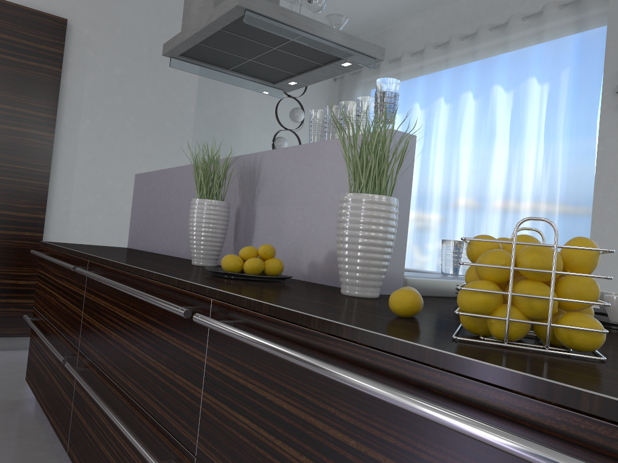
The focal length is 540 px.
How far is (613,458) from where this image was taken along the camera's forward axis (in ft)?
1.55

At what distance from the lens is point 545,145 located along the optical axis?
167 inches

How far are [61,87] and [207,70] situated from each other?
1.43m

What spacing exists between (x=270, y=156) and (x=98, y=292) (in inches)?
30.7

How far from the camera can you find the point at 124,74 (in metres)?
4.35

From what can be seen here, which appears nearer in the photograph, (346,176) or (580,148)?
(346,176)

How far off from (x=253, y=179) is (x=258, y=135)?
4153mm

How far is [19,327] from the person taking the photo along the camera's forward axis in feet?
12.8

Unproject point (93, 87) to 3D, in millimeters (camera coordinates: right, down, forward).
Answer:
(-1695, -1139, 4216)

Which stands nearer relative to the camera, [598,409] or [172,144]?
[598,409]

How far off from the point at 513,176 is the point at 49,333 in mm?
3647

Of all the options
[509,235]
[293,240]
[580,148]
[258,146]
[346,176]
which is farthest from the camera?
[258,146]

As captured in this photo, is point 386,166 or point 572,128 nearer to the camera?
point 386,166

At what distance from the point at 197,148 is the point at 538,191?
3.36m

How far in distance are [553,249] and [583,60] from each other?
4010 mm

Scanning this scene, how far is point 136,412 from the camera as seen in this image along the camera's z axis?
4.80ft

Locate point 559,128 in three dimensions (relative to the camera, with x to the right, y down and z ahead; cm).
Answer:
(198, -82, 422)

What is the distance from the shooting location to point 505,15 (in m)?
4.78

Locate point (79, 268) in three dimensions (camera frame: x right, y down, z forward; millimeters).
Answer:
(-841, 136, 1964)

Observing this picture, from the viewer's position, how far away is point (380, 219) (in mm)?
1257

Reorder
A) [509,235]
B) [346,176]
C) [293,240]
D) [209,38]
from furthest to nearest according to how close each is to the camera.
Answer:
[509,235], [209,38], [293,240], [346,176]

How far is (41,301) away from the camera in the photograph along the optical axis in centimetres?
276

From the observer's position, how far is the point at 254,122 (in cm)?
604
